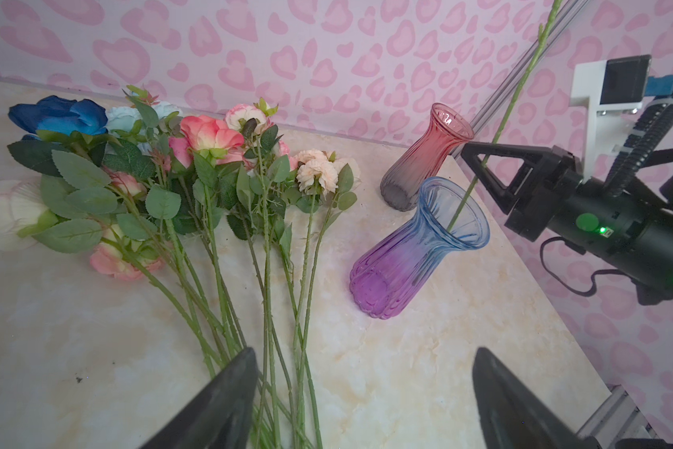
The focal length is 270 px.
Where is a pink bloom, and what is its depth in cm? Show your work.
Pixel: (207, 131)
Edges: (212, 118), (212, 148)
Size in pixels = 148 - 118 = 30 px
Physical size: about 4.7 cm
Distance from the camera = focal length * physical size / size in pixels = 270 * 4.7 / 30 = 42.3 cm
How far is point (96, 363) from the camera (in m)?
0.271
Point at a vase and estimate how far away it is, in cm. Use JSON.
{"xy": [448, 131], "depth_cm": 48.2}
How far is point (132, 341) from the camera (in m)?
0.293
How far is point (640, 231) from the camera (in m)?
0.212
